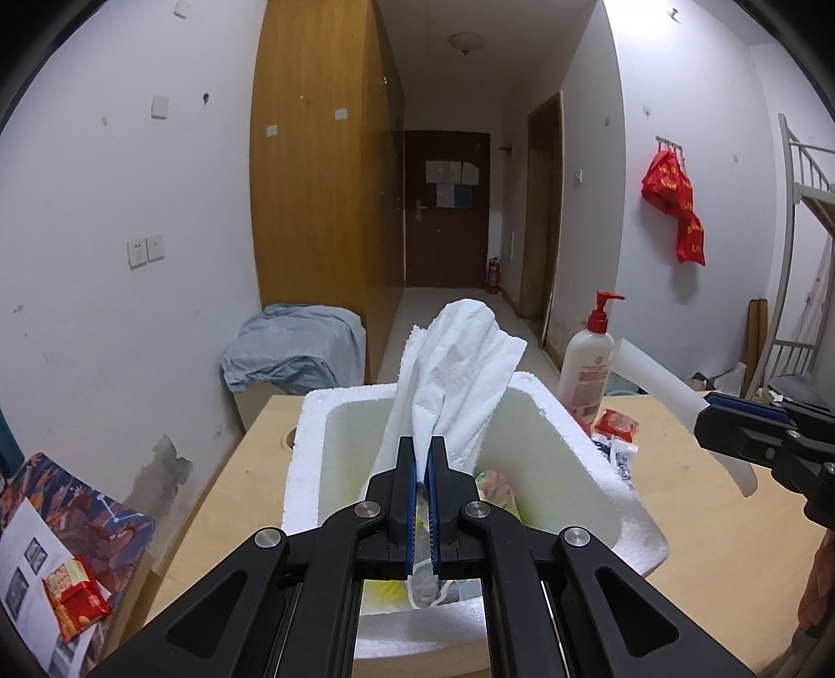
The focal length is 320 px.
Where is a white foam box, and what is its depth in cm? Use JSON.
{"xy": [563, 483], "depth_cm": 17.5}
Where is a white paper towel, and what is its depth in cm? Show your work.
Position in the image: (456, 365)
Edges: (398, 378), (489, 417)
Apparent size = √((489 − 398)² + (417 − 378)²) = 99 px
True size ≈ 4.8 cm
Distance = focal length × true size ÷ apparent size = 320 × 4.8 ÷ 99 = 15.5 cm
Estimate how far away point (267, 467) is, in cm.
36.6
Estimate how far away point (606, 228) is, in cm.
140.1
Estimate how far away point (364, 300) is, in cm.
159.6
